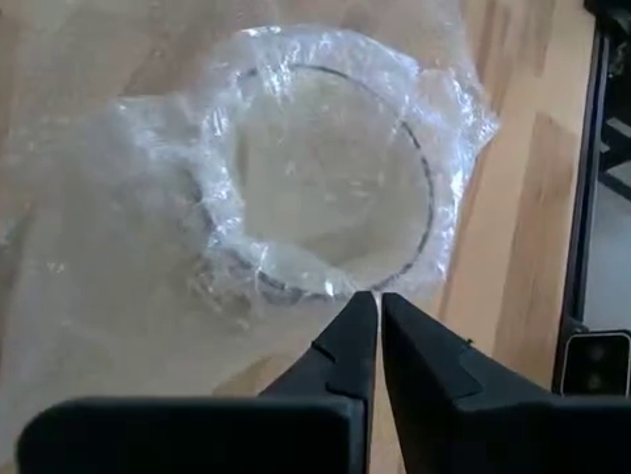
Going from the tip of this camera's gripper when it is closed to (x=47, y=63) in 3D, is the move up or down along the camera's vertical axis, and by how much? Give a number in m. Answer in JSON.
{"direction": "up", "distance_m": 0.111}

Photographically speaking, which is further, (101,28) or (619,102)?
(619,102)

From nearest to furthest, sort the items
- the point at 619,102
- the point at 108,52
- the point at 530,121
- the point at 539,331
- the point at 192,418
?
the point at 192,418, the point at 108,52, the point at 539,331, the point at 530,121, the point at 619,102

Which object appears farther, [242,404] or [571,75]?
[571,75]

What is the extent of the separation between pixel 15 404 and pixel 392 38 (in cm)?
31.6

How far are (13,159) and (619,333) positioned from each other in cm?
34.2

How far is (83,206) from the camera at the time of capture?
216mm

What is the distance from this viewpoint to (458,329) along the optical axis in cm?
26.1

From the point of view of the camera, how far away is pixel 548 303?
0.950 ft

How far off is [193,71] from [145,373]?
171 mm

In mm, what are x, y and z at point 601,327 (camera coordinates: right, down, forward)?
(927, 292, 1310)

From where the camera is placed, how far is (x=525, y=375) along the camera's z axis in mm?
266

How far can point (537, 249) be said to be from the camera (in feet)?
0.988

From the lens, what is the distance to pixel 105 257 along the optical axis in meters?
0.209

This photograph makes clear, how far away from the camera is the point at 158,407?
3.6 cm

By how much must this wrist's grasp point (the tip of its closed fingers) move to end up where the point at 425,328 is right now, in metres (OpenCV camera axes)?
(0.004, -0.002, -0.028)

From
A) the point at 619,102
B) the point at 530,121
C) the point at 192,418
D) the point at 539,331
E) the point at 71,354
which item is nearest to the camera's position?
the point at 192,418

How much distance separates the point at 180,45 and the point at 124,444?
26.9 centimetres

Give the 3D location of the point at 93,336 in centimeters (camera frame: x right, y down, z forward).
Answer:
(-10.1, 4.6, 20.0)

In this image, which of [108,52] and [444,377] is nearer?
[444,377]

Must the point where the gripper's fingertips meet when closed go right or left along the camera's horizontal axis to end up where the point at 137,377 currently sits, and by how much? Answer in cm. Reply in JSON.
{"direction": "left", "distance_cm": 9.9}

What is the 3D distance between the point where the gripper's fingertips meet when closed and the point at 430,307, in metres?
0.162

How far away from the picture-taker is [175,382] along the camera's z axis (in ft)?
0.669

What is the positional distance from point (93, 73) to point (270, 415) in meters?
0.257

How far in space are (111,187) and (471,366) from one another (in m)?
0.203

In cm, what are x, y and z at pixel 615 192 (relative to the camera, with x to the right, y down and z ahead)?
(114.5, -16.8, 154.0)

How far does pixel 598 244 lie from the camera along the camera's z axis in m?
1.427
